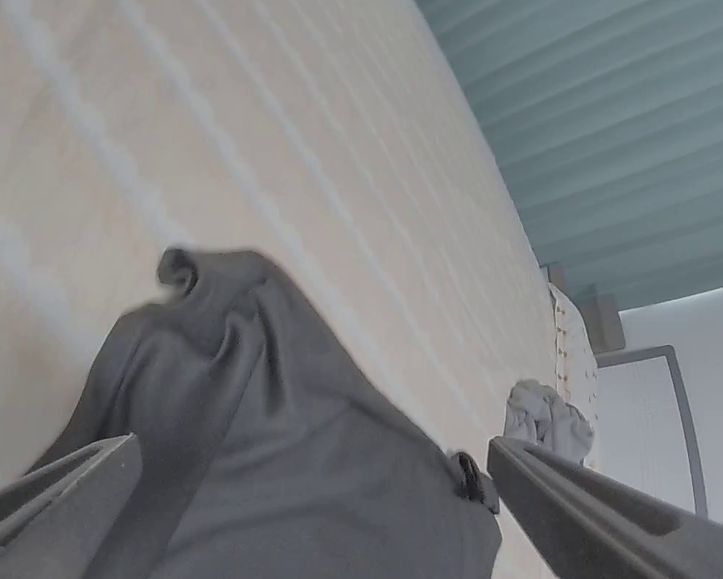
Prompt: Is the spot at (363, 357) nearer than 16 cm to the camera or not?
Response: no

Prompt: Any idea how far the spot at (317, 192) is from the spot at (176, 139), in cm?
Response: 13.4 cm

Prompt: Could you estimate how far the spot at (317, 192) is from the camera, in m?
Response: 0.314 m

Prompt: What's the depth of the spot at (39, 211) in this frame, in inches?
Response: 5.3 in

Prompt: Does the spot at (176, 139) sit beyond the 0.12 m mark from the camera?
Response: yes

